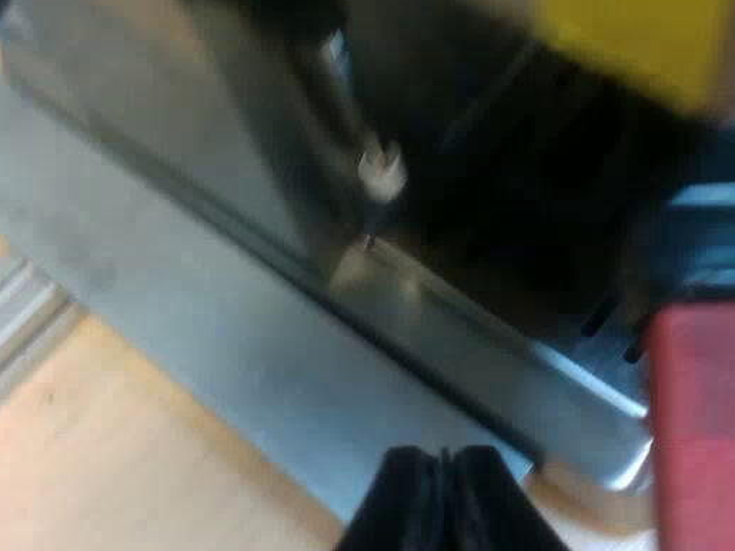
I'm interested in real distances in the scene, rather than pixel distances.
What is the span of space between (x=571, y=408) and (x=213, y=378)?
117 millimetres

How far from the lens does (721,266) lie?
0.129m

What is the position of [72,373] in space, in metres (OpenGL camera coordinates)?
(-0.118, -0.039, -0.354)

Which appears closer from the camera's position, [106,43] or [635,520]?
[106,43]

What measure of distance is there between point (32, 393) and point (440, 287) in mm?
176

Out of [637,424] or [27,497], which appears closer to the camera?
[637,424]

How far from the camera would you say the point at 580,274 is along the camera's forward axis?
28.1 cm

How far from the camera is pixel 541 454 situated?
270 millimetres

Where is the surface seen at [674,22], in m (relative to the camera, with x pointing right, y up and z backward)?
(0.036, 0.029, -0.101)

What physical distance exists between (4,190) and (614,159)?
0.730 ft

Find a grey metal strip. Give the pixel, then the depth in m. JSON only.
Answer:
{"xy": [199, 334], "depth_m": 0.296}

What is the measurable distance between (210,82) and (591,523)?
0.197 metres

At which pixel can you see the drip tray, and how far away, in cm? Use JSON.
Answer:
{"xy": [570, 406], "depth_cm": 26.6}

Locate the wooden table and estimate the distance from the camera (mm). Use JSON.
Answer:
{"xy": [114, 490], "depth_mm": 330}

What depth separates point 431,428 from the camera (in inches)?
10.71

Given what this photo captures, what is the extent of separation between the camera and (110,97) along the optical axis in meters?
0.295

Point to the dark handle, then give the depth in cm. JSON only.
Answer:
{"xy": [728, 241], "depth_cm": 13.0}

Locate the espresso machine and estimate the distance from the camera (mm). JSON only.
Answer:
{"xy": [129, 63], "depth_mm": 253}

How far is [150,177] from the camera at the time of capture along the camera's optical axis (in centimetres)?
32.7

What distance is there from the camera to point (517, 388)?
27.2cm

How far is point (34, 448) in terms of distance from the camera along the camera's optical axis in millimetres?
341

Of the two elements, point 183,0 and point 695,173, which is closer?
point 695,173

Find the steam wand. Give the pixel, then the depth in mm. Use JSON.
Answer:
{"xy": [354, 106], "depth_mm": 245}
